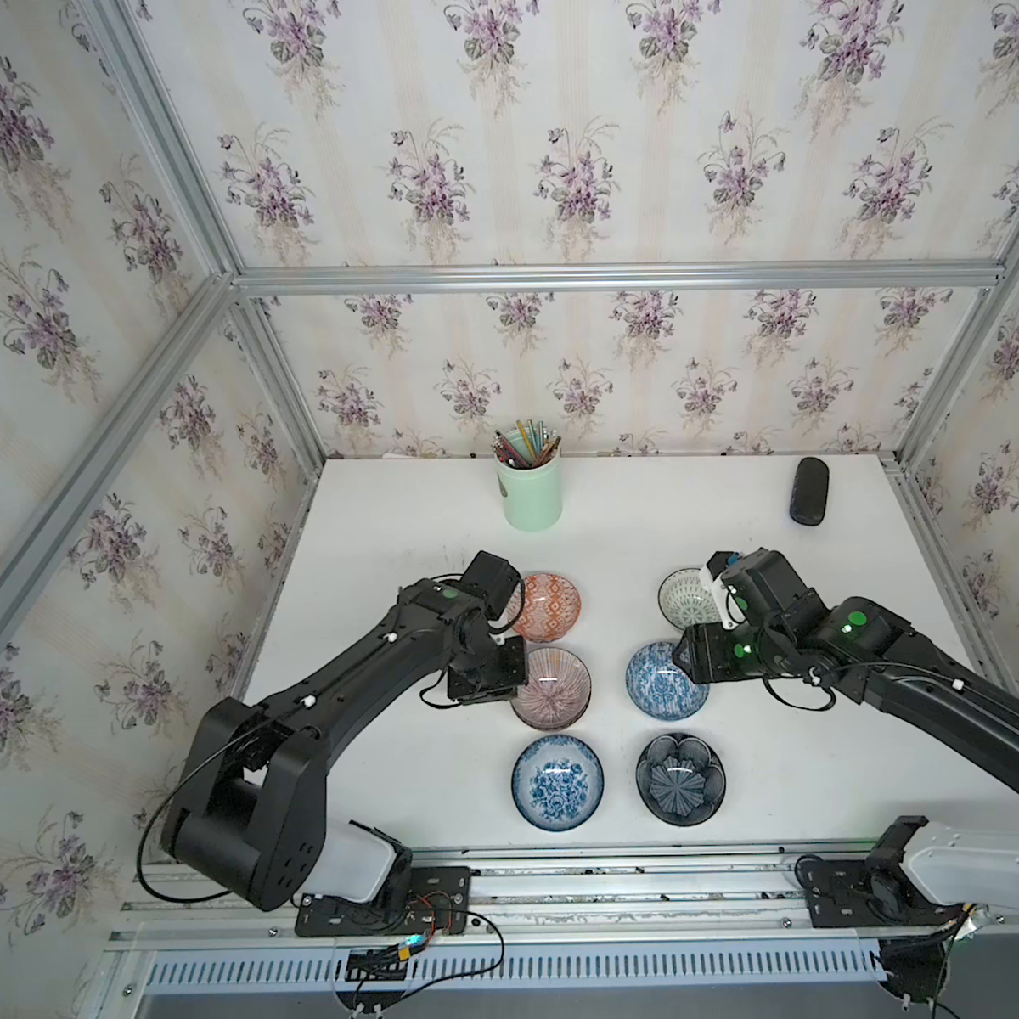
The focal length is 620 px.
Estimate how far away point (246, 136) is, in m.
0.83
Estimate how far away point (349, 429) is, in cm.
121.8
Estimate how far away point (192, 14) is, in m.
0.73
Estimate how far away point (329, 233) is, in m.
0.94
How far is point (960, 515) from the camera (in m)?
1.12
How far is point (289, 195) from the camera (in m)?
0.89
